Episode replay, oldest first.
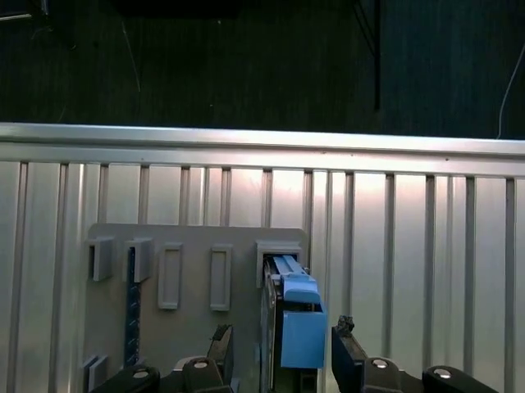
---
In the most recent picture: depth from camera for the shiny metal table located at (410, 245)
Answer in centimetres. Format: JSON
{"value_cm": 31.1}
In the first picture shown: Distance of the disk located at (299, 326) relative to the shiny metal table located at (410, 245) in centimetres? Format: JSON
{"value_cm": 20.3}
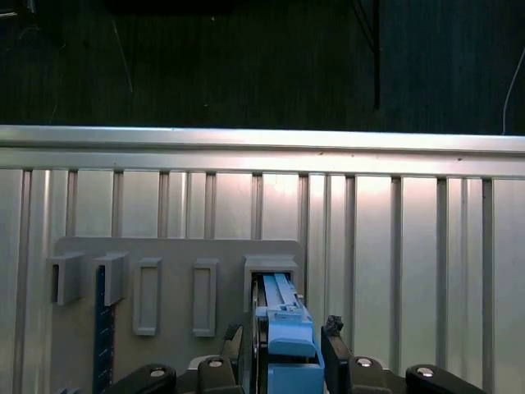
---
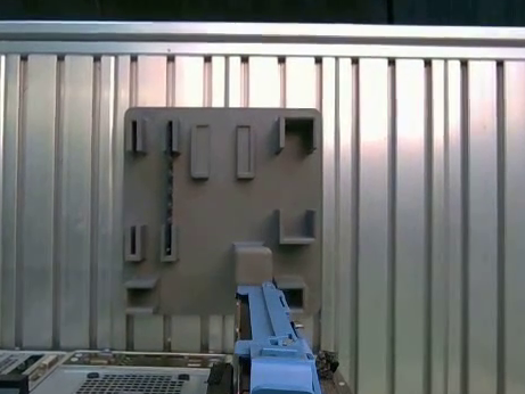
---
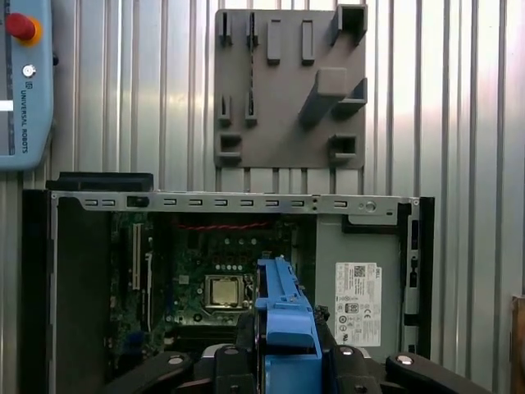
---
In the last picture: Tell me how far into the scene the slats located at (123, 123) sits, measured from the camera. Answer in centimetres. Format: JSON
{"value_cm": 44.8}
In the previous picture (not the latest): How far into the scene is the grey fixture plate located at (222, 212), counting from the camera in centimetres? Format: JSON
{"value_cm": 46.8}
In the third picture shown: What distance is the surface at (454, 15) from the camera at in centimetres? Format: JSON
{"value_cm": 133.5}
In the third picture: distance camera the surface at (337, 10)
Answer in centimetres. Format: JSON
{"value_cm": 131.0}
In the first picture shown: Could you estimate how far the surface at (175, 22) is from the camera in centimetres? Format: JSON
{"value_cm": 115.5}
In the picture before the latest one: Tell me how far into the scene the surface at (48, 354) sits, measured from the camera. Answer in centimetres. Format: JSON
{"value_cm": 44.1}
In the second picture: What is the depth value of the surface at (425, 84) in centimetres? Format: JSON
{"value_cm": 112.1}
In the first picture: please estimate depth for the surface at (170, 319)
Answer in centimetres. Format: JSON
{"value_cm": 29.6}
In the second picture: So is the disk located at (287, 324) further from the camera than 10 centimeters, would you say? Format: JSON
{"value": true}
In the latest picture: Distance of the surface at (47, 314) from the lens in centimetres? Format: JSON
{"value_cm": 28.1}
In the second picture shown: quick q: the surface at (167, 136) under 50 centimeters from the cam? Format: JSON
{"value": true}
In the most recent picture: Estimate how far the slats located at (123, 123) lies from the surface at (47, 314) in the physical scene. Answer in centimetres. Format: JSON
{"value_cm": 26.5}
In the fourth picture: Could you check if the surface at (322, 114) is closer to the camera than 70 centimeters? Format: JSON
{"value": true}
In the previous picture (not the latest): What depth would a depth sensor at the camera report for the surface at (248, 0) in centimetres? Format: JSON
{"value_cm": 130.0}
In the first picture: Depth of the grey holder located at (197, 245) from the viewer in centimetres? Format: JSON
{"value_cm": 30.0}
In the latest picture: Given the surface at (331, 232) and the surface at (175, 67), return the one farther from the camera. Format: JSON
{"value": "surface at (175, 67)"}
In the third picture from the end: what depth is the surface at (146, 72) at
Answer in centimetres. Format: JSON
{"value_cm": 111.2}
